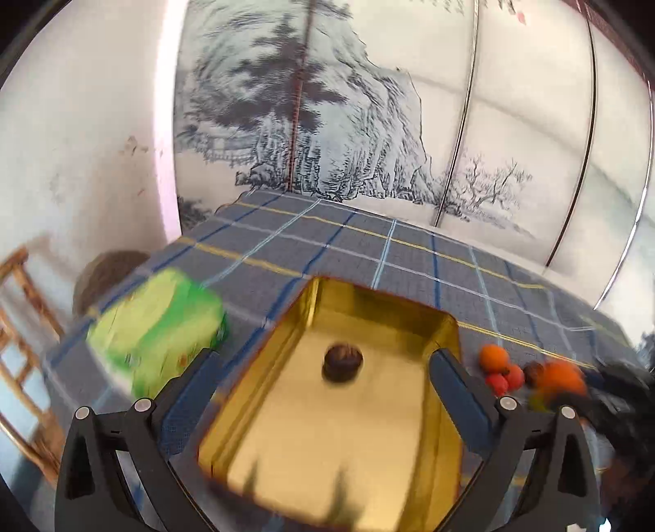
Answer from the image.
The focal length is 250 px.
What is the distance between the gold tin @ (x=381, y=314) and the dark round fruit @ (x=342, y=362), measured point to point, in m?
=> 0.091 metres
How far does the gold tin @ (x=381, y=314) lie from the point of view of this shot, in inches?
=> 11.7 inches
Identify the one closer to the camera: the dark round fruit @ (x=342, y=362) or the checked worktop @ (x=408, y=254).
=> the dark round fruit
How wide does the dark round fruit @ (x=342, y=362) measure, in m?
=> 0.038 metres
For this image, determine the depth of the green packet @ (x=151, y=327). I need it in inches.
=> 7.0 inches
